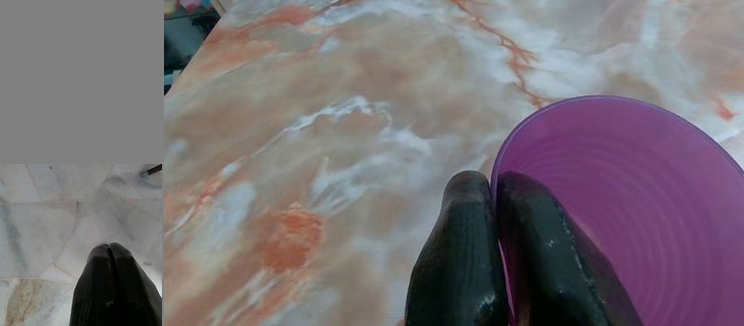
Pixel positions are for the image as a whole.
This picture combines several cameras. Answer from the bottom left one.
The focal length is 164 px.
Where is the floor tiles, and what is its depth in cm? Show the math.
Position in the image: (39, 223)
Opposite edges: (35, 204), (38, 275)
Size in pixels = √((38 - 35)² + (275 - 204)²) = 71 px
Physical size ≈ 30.4 cm
Distance = focal length × physical size / size in pixels = 164 × 30.4 / 71 = 70.2 cm
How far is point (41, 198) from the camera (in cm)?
69.5
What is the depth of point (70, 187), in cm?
69.2
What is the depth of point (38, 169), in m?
0.699
